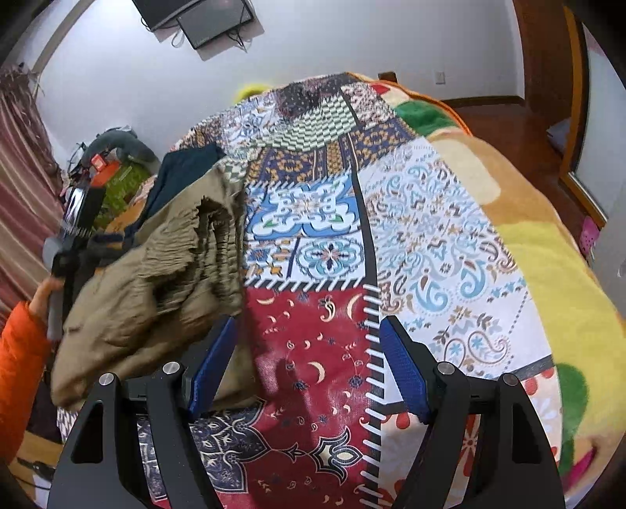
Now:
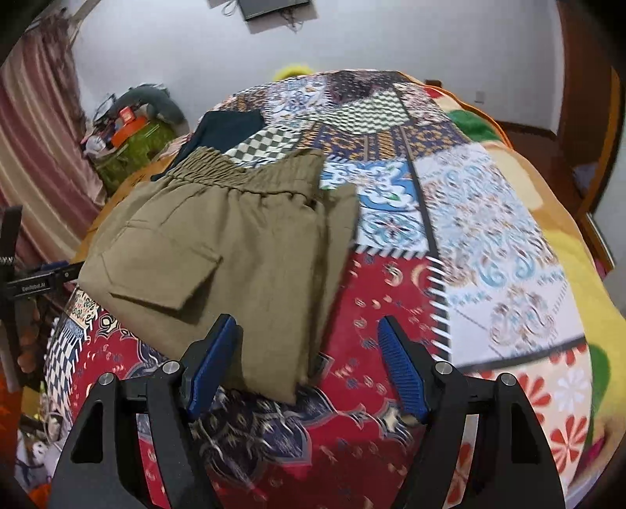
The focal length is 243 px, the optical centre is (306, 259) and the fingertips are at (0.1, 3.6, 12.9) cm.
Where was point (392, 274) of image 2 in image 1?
[326, 309]
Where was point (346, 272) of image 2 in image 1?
[281, 313]
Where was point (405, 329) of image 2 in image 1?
[338, 367]
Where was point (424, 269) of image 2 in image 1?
[359, 299]
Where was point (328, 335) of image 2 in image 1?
[262, 379]
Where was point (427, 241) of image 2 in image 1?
[364, 266]
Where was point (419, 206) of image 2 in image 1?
[361, 225]
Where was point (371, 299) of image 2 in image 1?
[303, 340]
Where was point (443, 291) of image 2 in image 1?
[377, 323]
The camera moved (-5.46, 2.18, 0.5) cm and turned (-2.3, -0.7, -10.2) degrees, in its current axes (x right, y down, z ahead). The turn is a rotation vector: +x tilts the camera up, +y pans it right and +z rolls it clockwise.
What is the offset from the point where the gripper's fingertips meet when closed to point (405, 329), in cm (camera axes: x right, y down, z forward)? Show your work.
Same point in image 1: (338, 367)
Lens distortion: too large to triangulate
Depth ≈ 14.4 cm
Right of the camera ≈ 6.5 cm
Down from the camera ≈ 4.6 cm
From the fingertips = (right, down, depth) − fingertips = (6.5, 4.6, 14.4) − (0.1, 3.6, 12.9) = (6.4, 1.0, 1.5) cm
Would closing now pinch that exact spot? no
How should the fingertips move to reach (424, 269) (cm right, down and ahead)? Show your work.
Same point in image 1: (359, 299)
Lens distortion: too large to triangulate
Depth ≈ 17.1 cm
Right of the camera ≈ 9.1 cm
Down from the camera ≈ 0.8 cm
From the fingertips = (right, down, depth) − fingertips = (9.1, 0.8, 17.1) − (0.1, 3.6, 12.9) = (9.0, -2.8, 4.2) cm
Would closing now pinch that exact spot? no
